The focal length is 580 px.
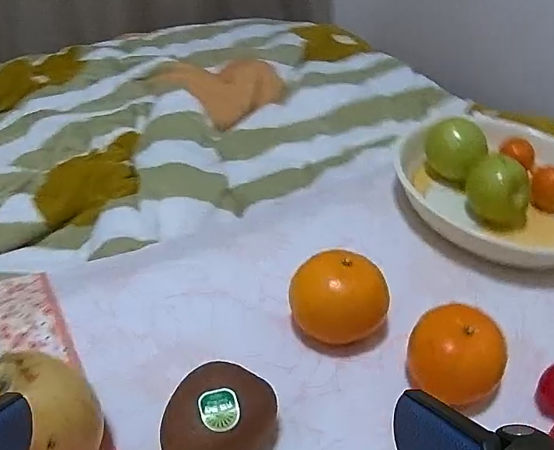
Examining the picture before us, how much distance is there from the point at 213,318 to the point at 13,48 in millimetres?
1267

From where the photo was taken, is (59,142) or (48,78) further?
(48,78)

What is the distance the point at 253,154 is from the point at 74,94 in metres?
0.400

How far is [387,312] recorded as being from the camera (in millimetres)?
347

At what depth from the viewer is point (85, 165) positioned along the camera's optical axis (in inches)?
31.80

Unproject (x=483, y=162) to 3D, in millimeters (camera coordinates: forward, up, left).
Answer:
(435, 51, -163)

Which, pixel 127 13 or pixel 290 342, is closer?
pixel 290 342

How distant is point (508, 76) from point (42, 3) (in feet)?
3.637

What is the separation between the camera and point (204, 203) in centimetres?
72.9

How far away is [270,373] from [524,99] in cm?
100.0

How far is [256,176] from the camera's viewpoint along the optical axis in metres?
0.864

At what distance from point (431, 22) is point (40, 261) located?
1014 mm

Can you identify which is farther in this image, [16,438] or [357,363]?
[357,363]

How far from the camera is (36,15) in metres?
1.315

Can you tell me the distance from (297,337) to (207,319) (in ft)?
0.193

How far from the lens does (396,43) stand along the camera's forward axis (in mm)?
1393

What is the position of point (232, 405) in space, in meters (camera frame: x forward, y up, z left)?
(0.265, -0.085, 0.020)

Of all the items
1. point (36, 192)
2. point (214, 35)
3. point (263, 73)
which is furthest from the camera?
point (214, 35)

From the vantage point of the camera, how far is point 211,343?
0.348 m

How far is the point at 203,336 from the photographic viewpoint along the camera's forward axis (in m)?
0.353

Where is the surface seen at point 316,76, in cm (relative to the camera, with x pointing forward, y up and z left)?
(110.7, 28.9, -8.0)

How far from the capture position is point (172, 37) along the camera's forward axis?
1.311 metres

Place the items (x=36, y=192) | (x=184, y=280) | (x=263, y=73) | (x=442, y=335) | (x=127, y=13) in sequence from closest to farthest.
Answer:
(x=442, y=335) < (x=184, y=280) < (x=36, y=192) < (x=263, y=73) < (x=127, y=13)
